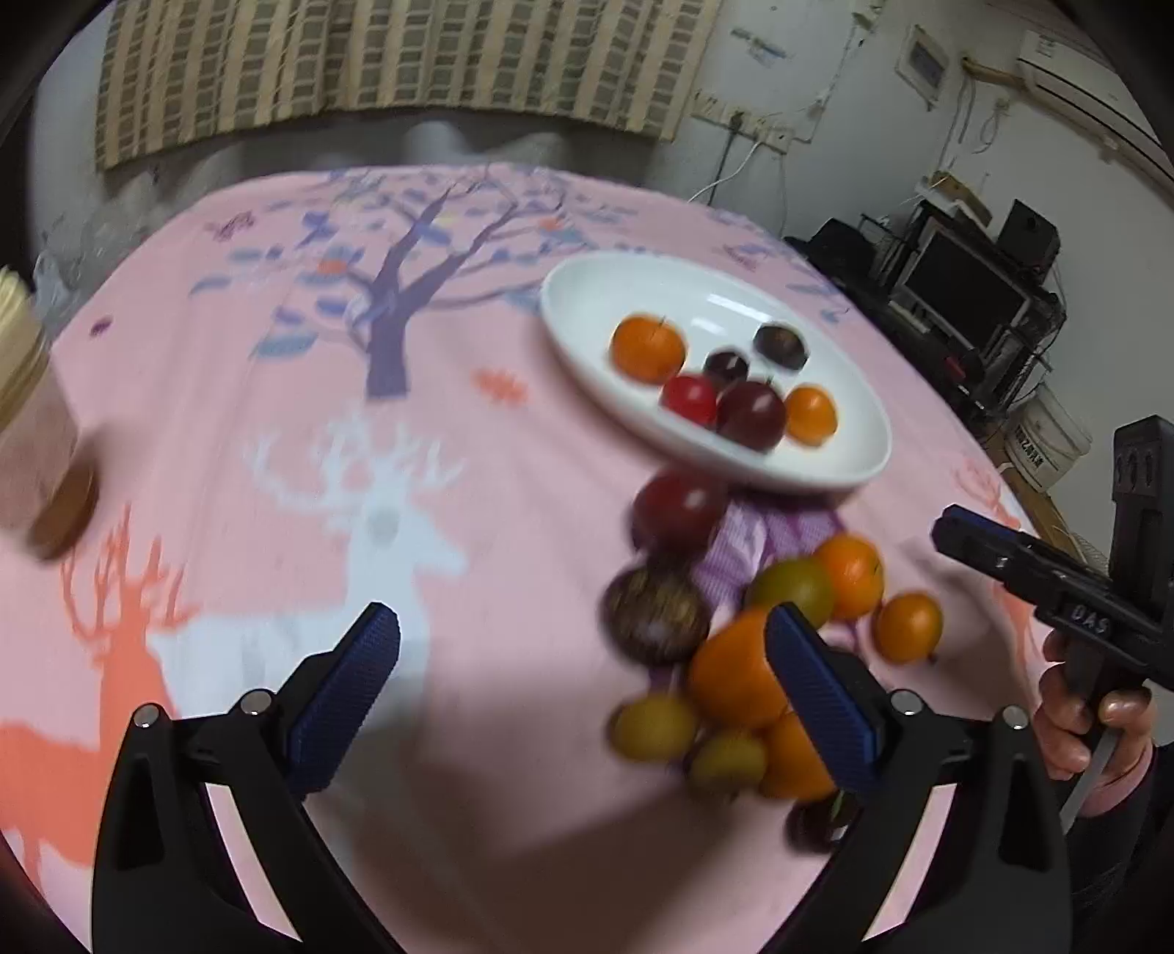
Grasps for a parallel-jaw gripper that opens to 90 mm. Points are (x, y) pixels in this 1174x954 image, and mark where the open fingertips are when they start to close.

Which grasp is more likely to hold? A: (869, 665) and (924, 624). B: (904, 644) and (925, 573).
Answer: A

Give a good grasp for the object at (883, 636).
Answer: [[889, 694], [897, 586]]

